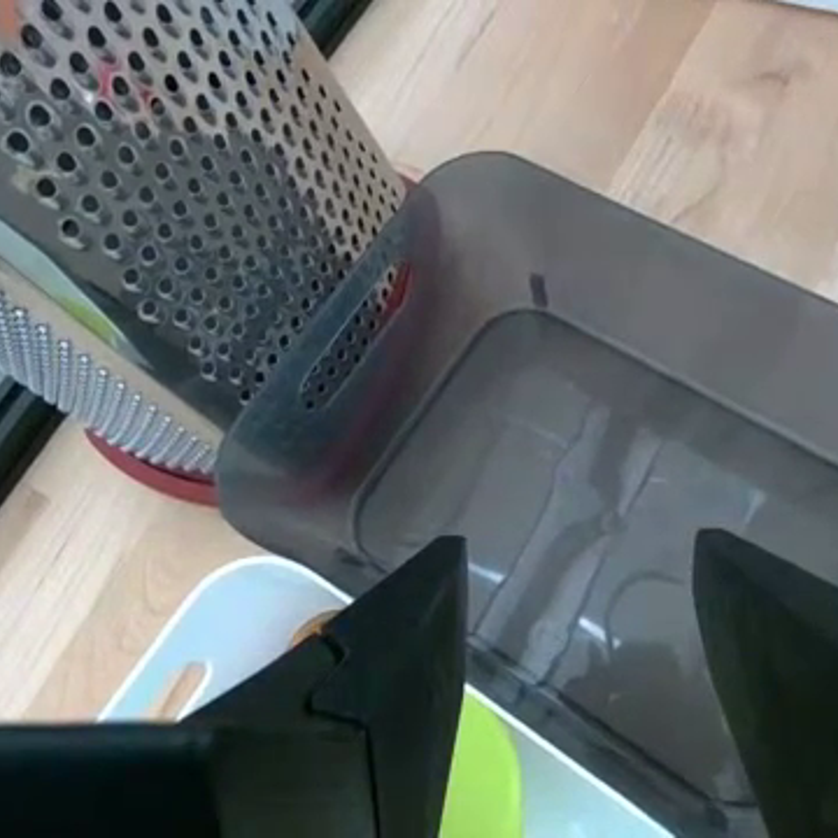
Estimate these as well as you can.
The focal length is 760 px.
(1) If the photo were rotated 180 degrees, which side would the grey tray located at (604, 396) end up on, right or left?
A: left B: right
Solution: A
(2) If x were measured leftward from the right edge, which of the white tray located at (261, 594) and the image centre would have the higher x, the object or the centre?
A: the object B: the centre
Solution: A
